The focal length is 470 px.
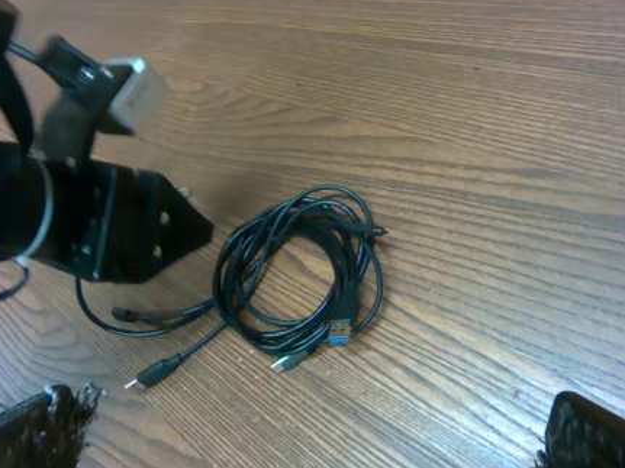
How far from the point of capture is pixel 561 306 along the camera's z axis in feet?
0.884

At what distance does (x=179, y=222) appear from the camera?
31.2cm

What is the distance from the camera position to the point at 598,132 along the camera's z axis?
30.5cm

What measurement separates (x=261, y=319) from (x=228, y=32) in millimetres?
357

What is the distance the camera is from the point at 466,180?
331 millimetres

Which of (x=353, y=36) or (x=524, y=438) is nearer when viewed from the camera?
(x=524, y=438)

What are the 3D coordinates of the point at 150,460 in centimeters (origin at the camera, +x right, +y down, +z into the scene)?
(-11.9, 16.6, 34.4)

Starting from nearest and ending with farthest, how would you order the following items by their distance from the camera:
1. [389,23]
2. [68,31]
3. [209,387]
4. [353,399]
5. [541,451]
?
[541,451] < [353,399] < [209,387] < [389,23] < [68,31]

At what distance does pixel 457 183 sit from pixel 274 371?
18.6cm

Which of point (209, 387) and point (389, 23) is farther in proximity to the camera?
point (389, 23)

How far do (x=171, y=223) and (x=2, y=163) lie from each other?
3.95 inches

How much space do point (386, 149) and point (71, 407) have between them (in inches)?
12.58

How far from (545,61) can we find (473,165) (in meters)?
0.099

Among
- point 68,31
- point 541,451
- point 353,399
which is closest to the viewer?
point 541,451

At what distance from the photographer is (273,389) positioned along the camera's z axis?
0.326 meters

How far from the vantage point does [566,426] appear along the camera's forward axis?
8.7 centimetres

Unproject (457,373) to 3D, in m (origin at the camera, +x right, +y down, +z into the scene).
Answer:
(0.087, 0.083, 0.279)

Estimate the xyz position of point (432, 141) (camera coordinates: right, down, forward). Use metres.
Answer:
(0.092, -0.071, 0.358)

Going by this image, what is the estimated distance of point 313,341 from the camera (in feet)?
1.053

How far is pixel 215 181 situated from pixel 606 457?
1.319 feet

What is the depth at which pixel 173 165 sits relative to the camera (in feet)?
1.575

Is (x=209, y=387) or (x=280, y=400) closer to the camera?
(x=280, y=400)

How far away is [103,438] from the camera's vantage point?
371 millimetres
